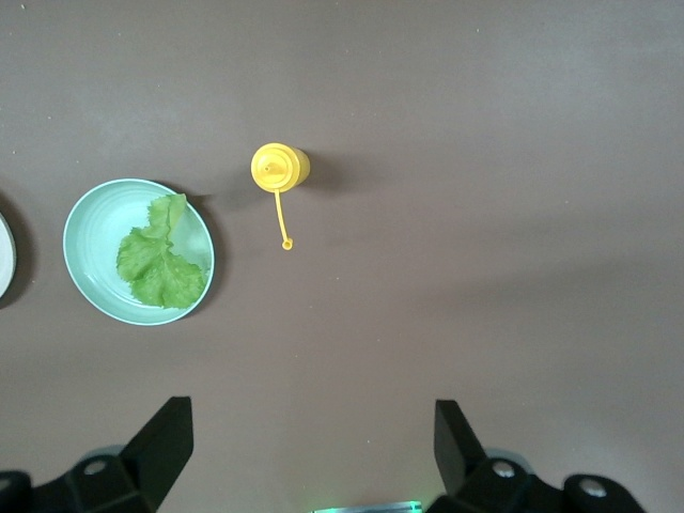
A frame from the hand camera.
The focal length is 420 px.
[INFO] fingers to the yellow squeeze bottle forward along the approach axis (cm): 24.4
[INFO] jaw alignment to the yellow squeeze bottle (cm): left by 4.7 and up by 12.0
